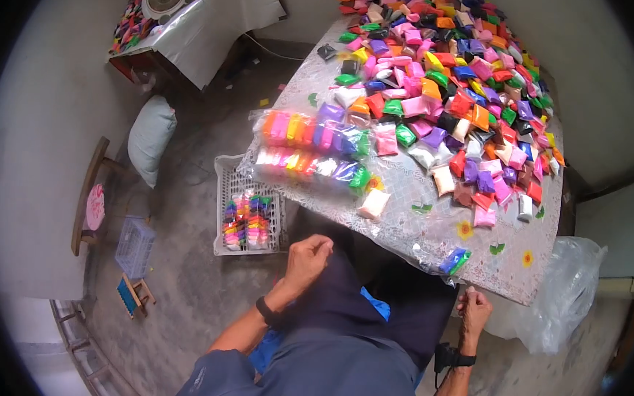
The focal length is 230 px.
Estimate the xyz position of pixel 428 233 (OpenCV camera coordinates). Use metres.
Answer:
(0.247, 0.079, 0.452)

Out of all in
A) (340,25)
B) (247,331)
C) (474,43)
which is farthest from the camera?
(340,25)

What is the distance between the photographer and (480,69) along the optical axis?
408 mm

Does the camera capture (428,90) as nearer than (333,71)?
Yes

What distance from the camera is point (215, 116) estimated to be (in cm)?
139.1

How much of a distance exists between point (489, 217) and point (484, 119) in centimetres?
23.3

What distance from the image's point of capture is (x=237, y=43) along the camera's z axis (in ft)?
4.105

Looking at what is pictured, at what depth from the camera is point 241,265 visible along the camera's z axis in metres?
1.123

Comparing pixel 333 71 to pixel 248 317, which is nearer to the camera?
pixel 248 317

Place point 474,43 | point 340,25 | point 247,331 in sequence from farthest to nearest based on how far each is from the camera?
point 340,25, point 474,43, point 247,331

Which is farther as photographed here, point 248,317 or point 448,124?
point 448,124

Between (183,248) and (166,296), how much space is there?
0.409 metres

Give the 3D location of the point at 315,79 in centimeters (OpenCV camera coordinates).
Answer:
(-0.7, -34.4, 58.8)

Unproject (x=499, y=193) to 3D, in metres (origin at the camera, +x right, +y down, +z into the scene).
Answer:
(0.450, -0.011, 0.420)

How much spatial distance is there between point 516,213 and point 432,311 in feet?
1.126

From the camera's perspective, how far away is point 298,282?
0.395m

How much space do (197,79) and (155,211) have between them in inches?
37.84

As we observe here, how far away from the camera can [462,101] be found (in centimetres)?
41.4

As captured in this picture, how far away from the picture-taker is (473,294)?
0.383m

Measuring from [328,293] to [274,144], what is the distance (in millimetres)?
374

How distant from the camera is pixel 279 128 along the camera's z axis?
47.0 cm

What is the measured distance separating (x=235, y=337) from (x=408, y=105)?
0.610m

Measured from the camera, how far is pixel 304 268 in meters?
0.404
